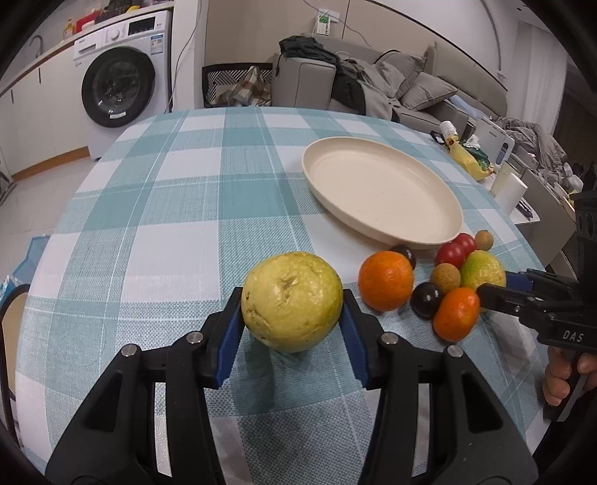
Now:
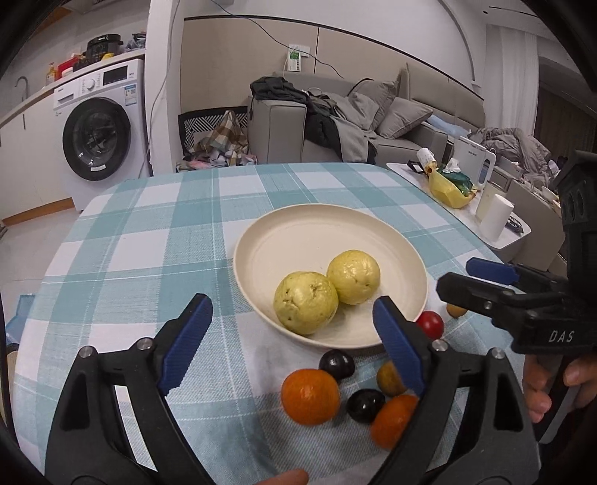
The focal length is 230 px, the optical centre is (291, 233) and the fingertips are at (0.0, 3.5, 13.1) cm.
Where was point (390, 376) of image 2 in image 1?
[446, 272]
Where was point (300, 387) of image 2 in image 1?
[384, 265]
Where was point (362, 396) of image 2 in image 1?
[424, 289]
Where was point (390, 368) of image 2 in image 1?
[444, 266]
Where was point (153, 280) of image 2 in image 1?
[210, 185]
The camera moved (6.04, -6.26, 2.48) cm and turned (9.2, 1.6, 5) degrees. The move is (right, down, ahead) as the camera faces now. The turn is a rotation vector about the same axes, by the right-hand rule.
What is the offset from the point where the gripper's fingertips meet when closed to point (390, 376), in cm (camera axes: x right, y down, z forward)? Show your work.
Match in image 1: (446, 272)
Lens distortion: too large to triangulate
Depth by eye ≈ 14.4 cm
Right of the camera ≈ 7.9 cm
Down from the camera ≈ 11.3 cm
From the fingertips = (right, down, depth) - fingertips = (7.9, 11.3, 14.4) - (0.0, 3.5, 13.1) = (7.9, 7.8, 1.3) cm
Between the fingers? no
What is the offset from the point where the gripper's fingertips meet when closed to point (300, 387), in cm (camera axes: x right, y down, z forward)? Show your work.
Match in image 1: (384, 265)
Lens distortion: too large to triangulate
Depth by eye ≈ 12.9 cm
Right of the camera ≈ 0.6 cm
Down from the camera ≈ 10.3 cm
From the fingertips = (right, down, depth) - fingertips = (0.6, 10.3, 12.9) - (0.0, 3.5, 13.1) = (0.6, 6.8, -0.2) cm
Between the fingers? no
